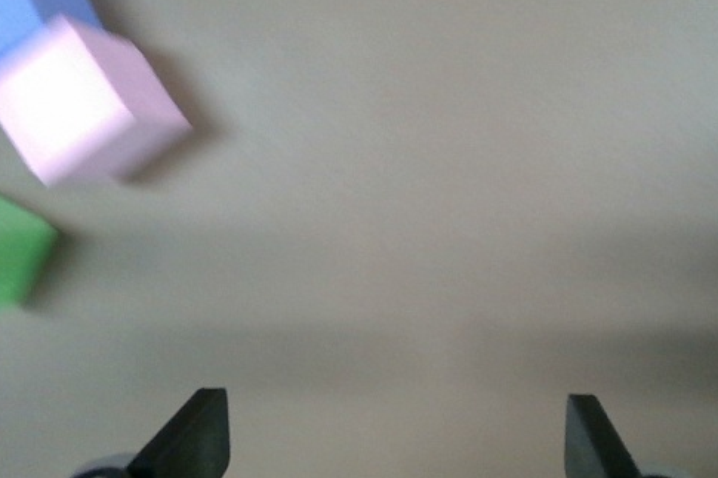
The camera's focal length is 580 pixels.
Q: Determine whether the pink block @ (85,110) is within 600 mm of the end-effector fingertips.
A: Yes
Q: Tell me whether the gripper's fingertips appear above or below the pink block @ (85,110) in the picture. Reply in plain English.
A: The gripper's fingertips appear below the pink block @ (85,110) in the picture.
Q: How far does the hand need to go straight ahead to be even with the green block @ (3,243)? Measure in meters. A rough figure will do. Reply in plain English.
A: For the fingertips to be even with the green block @ (3,243), the arm must advance 0.18 m.
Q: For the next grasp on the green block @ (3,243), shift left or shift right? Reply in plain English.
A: Relative to the end effector, the green block @ (3,243) falls on the left.
